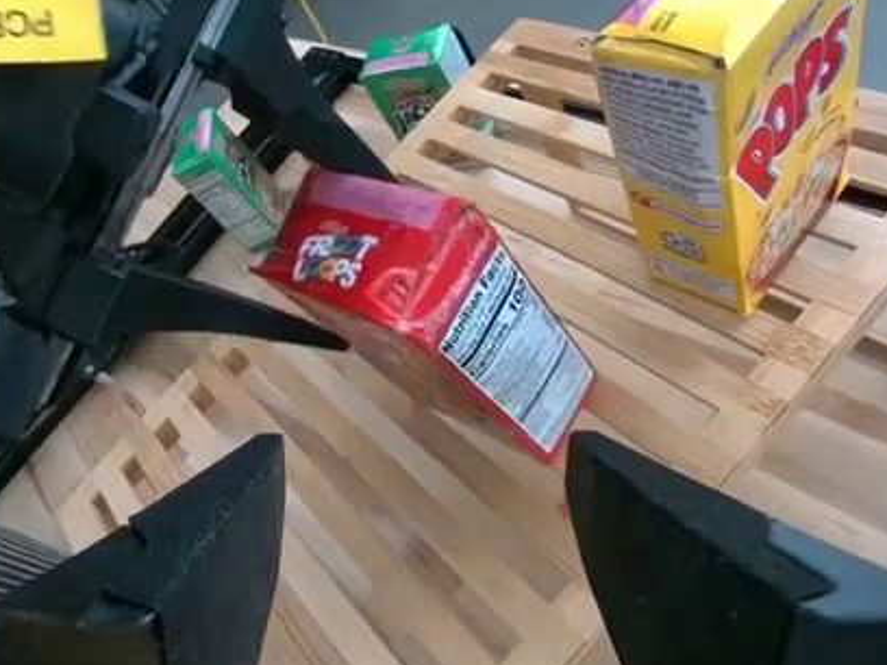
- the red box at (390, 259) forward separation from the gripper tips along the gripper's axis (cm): 9.4
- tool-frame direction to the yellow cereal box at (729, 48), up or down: up
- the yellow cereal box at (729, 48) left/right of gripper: right
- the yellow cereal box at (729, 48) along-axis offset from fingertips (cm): 9.7
